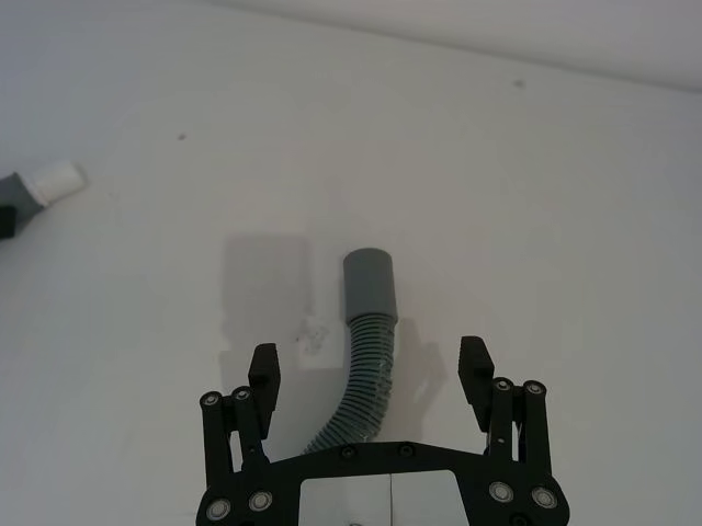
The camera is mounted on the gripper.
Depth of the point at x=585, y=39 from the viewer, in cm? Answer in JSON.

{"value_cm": 39.3}

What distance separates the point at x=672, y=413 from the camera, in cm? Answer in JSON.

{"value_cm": 24.7}

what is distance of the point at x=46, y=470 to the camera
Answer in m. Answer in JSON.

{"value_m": 0.207}

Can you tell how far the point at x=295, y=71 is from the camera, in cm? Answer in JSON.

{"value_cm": 33.5}

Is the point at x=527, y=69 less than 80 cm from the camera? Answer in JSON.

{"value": true}

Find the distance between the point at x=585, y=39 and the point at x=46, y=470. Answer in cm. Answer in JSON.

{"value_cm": 51.0}

